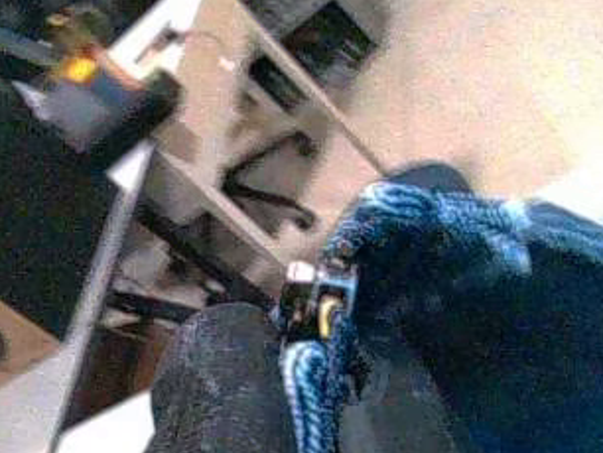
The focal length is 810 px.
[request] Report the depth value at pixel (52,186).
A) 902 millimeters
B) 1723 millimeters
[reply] A) 902 millimeters
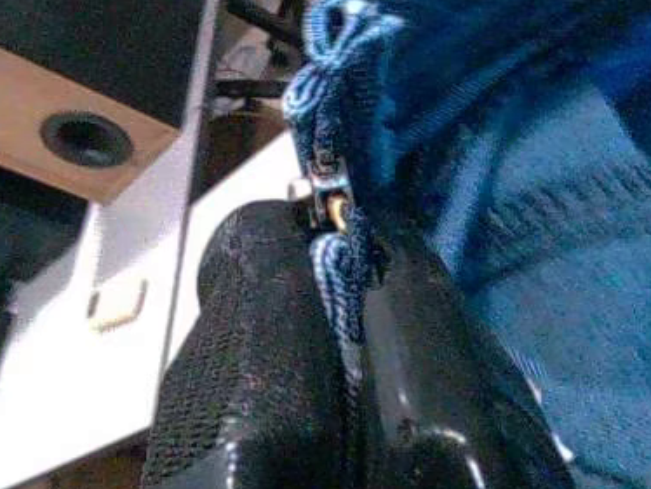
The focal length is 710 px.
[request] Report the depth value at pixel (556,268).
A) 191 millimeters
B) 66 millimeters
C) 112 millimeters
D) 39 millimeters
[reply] C) 112 millimeters
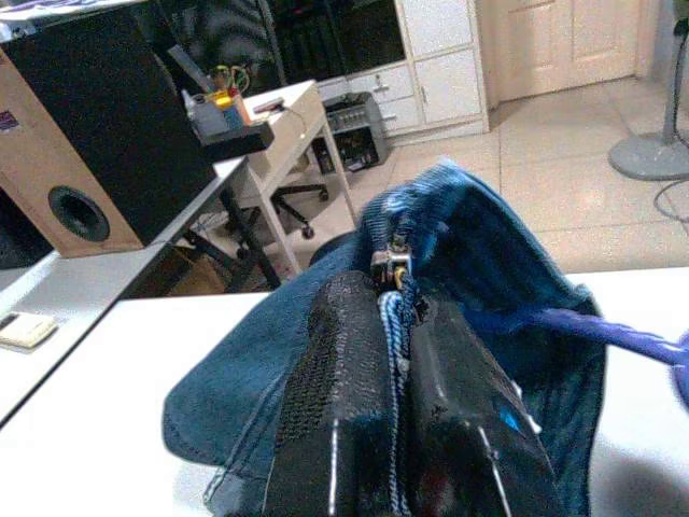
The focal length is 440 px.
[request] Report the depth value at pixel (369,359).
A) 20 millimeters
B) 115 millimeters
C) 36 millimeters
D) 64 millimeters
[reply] D) 64 millimeters
